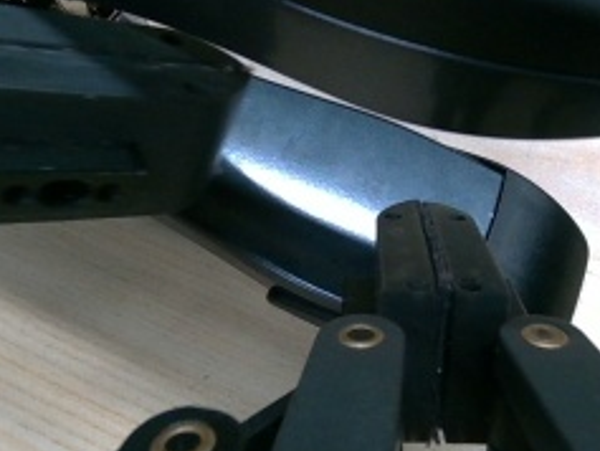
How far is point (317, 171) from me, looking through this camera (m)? Point (317, 171) sits about 0.126m away.
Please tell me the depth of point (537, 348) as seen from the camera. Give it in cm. Point (537, 348) sits about 6.1cm away.
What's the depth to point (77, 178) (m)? 0.071m or so.
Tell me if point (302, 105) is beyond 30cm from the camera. no
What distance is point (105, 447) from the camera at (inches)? I'd say 4.7in.
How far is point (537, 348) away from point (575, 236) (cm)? Looks like 6.9cm.
